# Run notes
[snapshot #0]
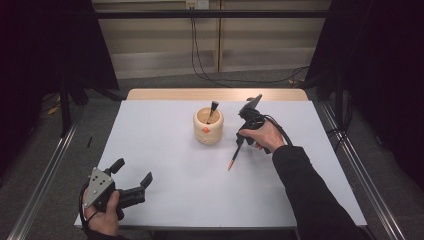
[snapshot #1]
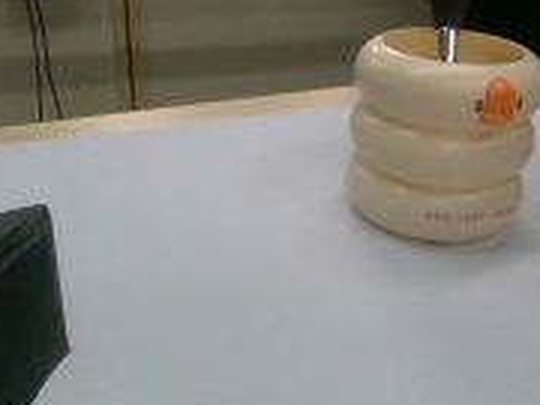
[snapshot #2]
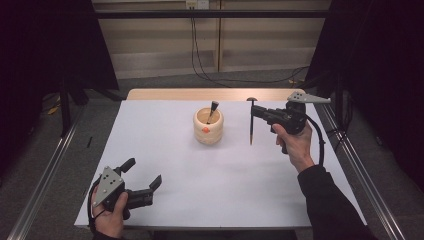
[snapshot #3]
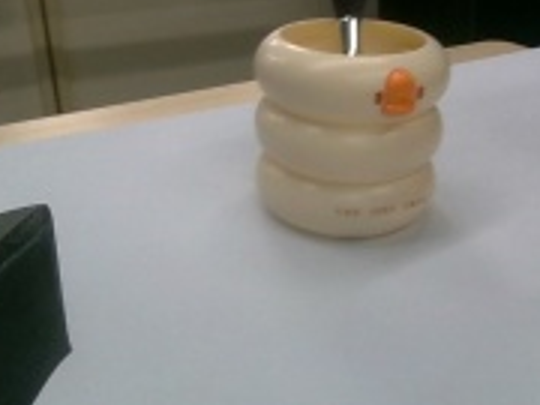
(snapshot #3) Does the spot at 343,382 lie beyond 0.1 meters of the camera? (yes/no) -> yes
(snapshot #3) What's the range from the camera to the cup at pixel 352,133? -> 0.31 meters
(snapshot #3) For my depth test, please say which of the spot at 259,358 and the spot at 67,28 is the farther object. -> the spot at 67,28
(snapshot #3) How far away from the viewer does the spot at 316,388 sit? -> 0.25 meters
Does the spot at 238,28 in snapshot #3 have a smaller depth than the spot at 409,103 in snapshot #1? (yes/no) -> no
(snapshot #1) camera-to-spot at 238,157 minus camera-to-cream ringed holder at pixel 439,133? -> 0.12 meters
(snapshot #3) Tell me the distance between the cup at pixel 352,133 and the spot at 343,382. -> 0.12 meters
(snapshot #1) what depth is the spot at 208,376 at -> 0.26 meters
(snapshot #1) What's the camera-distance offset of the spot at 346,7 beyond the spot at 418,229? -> 1.43 meters
